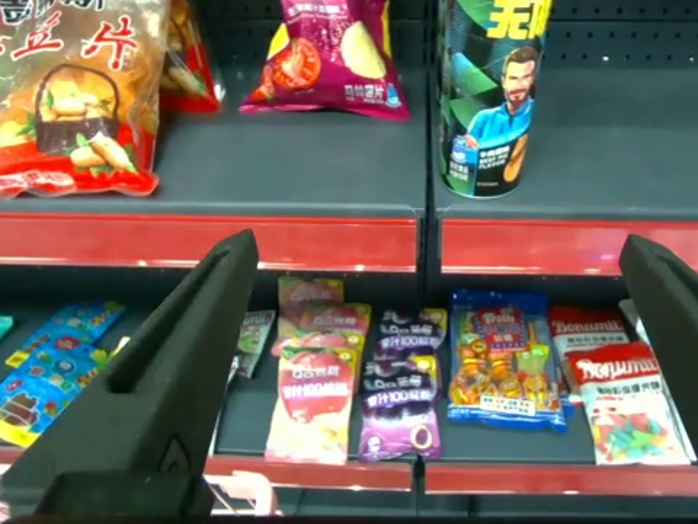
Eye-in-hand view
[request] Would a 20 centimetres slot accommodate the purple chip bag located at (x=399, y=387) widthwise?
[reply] yes
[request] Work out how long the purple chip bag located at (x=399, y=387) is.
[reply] 14.3 centimetres
